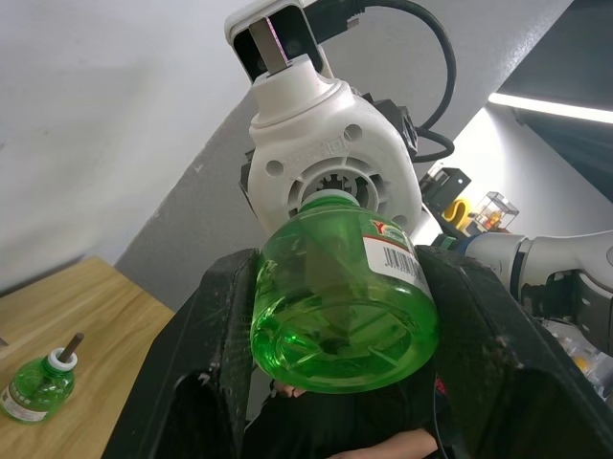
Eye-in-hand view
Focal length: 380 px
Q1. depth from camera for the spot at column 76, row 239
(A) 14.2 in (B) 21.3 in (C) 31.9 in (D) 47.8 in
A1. (B)

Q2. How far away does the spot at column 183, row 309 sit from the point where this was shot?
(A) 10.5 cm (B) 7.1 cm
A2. (B)

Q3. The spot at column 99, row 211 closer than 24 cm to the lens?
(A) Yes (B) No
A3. (B)

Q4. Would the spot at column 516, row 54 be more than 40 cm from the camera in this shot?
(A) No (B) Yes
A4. (B)

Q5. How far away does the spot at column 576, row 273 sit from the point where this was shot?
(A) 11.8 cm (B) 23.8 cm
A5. (B)

